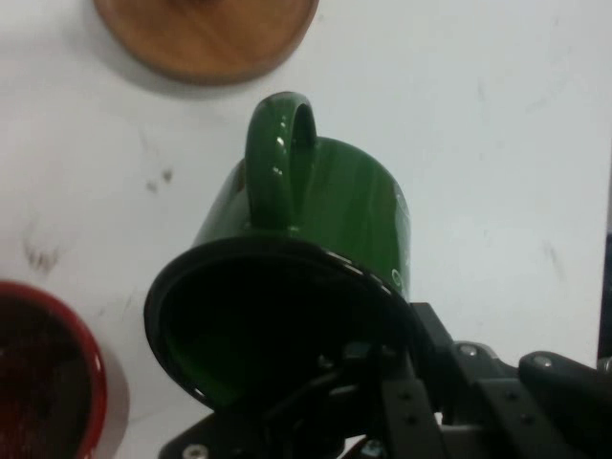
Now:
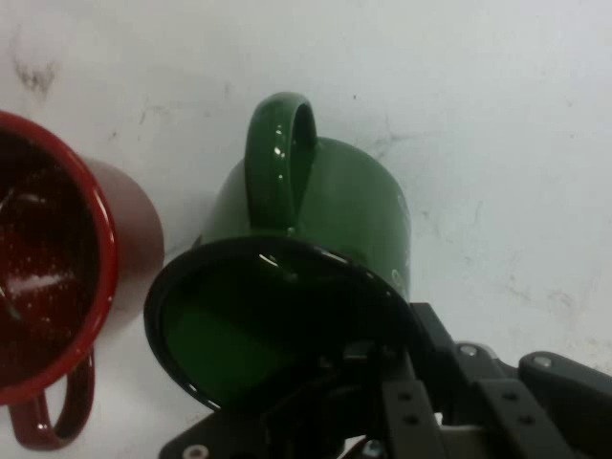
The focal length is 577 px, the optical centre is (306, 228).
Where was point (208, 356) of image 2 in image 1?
moved
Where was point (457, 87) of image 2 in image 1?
hidden
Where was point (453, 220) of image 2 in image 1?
hidden
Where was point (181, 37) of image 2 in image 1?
[174, 239]
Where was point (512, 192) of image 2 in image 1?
hidden
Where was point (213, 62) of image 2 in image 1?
hidden
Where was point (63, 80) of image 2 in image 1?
[66, 263]
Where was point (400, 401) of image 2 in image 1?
on the gripper
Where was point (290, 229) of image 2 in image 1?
moved
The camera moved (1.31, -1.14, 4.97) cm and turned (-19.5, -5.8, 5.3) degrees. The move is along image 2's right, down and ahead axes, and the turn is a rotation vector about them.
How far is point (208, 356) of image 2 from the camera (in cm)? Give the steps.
Same point in image 1: it moved, so can't triangulate
Depth ≈ 19.2 cm
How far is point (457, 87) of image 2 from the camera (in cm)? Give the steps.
Same point in image 1: hidden, so can't triangulate
Depth ≈ 28.6 cm
